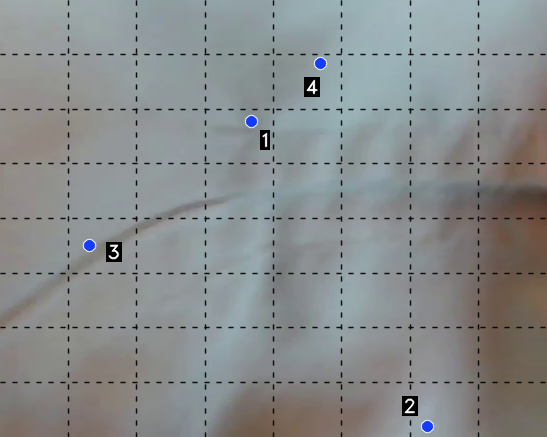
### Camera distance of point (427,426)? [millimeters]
103 millimetres.

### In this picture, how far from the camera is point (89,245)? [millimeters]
77 millimetres.

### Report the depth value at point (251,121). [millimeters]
93 millimetres.

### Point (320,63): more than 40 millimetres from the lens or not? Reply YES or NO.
YES.

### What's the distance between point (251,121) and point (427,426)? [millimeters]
56 millimetres.

